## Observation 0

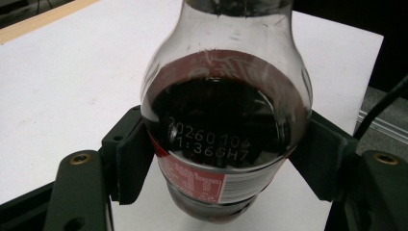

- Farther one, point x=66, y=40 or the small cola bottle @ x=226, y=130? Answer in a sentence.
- Ranking point x=66, y=40 and the small cola bottle @ x=226, y=130 by depth, the farther comes out as point x=66, y=40.
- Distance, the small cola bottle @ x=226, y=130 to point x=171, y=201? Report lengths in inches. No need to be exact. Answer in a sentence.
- The distance from the small cola bottle @ x=226, y=130 to point x=171, y=201 is 6 inches.
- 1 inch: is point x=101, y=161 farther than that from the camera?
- Yes
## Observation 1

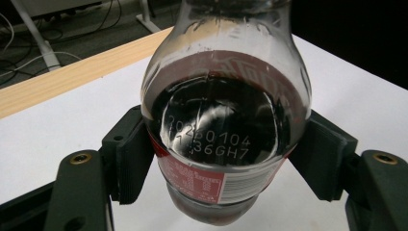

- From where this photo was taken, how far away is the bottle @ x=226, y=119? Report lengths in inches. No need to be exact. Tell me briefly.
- The depth of the bottle @ x=226, y=119 is 3 inches.
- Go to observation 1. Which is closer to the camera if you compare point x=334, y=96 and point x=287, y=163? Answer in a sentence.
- Comparing point x=334, y=96 with point x=287, y=163, the nearer to the camera is point x=287, y=163.
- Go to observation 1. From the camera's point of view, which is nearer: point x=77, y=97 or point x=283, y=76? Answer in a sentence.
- Weighing point x=77, y=97 against point x=283, y=76 for camera distance, the nearer is point x=283, y=76.
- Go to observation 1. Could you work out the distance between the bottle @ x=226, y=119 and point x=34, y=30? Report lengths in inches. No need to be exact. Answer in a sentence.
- The actual distance between the bottle @ x=226, y=119 and point x=34, y=30 is close to 65 inches.
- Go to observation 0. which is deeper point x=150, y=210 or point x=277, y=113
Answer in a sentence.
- Looking at point x=150, y=210 and point x=277, y=113, the one further back is point x=150, y=210.
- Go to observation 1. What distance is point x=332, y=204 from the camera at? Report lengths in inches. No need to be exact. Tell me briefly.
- Point x=332, y=204 sits 9 inches from the camera.
